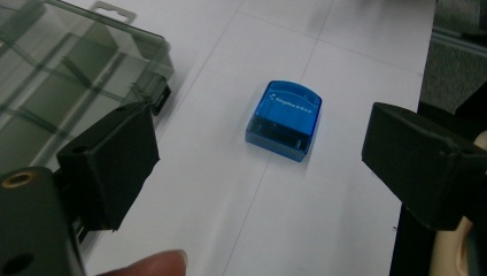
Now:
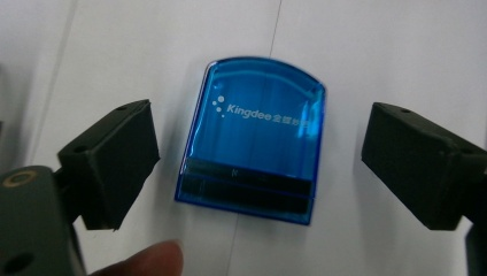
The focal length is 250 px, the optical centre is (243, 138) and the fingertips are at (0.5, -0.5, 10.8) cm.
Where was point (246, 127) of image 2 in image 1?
[284, 108]
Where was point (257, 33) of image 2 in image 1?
[293, 78]
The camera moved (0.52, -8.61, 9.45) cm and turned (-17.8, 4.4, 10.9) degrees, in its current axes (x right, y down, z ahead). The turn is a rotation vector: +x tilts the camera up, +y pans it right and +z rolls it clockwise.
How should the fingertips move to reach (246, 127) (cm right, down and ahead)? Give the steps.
Same point in image 1: (284, 108)
Lens distortion: small
Corrected for the turn = (284, 108) rotated by (17.8, -4.4, -10.9) degrees = (253, 18)
Disparity in y = 18 - 127 = -109 px
Pixels from centre = 18 - 138 = -120 px
Depth = (focal length * move down - pixels from centre * move ahead) / disparity = (250 * (-8.61) - (-120) * 9.45) / (-109) = (-2152.5 - (-1134)) / (-109) = -1018.5 / (-109) = 9.3 cm
Right of the camera = (x - centre x) * depth / focal length = (246 - 243) * 9.3 / 250 = 0.1 cm
Down from the camera = (y - centre y) * depth / focal length = (127 - 138) * 9.3 / 250 = -0.4 cm
Offset = (right, down, depth) - fingertips = (0.1, -0.4, 9.3) - (0.5, -0.5, 10.8) = (-0.4, 0.1, -1.5) cm
Is that point where the fingertips would close? yes
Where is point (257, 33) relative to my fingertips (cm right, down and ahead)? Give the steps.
Same point in image 1: (293, 78)
Lens distortion: small
Corrected for the turn = (293, 78) rotated by (17.8, -4.4, -10.9) degrees = (257, -20)
Disparity in y = -20 - 33 = -53 px
Pixels from centre = -20 - 138 = -158 px
Depth = (focal length * move down - pixels from centre * move ahead) / disparity = (250 * (-8.61) - (-158) * 9.45) / (-53) = (-2152.5 - (-1493.1)) / (-53) = -659.4 / (-53) = 12.4 cm
Right of the camera = (x - centre x) * depth / focal length = (257 - 243) * 12.4 / 250 = 0.7 cm
Down from the camera = (y - centre y) * depth / focal length = (33 - 138) * 12.4 / 250 = -5.2 cm
Offset = (right, down, depth) - fingertips = (0.7, -5.2, 12.4) - (0.5, -0.5, 10.8) = (0.2, -4.7, 1.6) cm
Is that point where the fingertips would close? no
